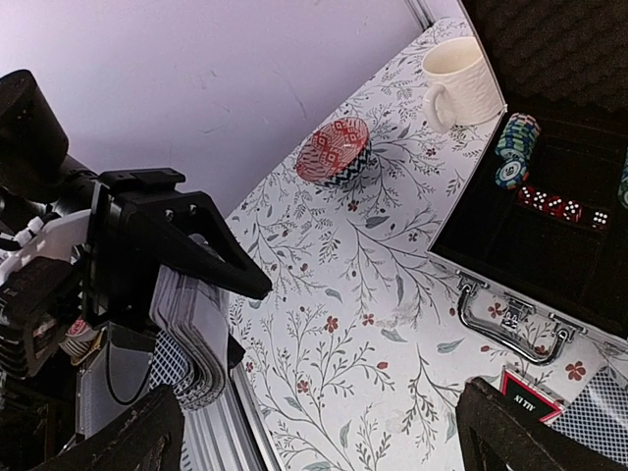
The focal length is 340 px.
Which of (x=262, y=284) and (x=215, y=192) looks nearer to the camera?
(x=262, y=284)

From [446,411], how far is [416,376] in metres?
0.045

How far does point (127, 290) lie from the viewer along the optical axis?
0.559 feet

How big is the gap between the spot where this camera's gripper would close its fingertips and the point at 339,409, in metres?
0.244

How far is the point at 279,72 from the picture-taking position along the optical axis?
596mm

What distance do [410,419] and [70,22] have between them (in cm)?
73.2

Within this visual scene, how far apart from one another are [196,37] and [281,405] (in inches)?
23.19

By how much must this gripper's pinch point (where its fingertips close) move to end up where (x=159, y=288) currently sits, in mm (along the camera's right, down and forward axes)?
(-69, -28, 40)

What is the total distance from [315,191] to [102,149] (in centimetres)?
40.5

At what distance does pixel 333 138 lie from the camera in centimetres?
49.4

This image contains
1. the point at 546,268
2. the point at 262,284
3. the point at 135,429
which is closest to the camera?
the point at 135,429

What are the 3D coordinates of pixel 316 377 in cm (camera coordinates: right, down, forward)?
(0.1, 15.5, 33.9)

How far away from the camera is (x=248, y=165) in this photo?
0.668 m

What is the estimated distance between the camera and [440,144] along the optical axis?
0.410 meters

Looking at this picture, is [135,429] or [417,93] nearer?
[135,429]

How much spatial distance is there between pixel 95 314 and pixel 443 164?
38.9 cm

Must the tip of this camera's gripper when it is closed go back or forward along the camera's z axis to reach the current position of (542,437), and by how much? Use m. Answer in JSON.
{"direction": "back", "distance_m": 0.039}

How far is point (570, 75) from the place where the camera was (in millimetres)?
231

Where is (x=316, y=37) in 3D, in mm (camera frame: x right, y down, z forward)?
(2, -388, 586)

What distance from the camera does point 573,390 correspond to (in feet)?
0.616

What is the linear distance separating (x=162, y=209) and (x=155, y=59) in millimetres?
489

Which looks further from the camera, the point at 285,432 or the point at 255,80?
the point at 255,80

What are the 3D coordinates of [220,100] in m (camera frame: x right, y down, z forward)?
(-0.179, -0.250, 0.579)

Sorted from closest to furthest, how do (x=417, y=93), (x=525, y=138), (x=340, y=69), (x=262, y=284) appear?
(x=262, y=284)
(x=525, y=138)
(x=417, y=93)
(x=340, y=69)

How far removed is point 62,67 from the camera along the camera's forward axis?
41.3cm

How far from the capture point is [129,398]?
52.0 centimetres

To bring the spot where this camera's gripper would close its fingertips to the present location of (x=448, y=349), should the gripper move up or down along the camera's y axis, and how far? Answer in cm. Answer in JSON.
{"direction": "down", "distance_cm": 5.2}
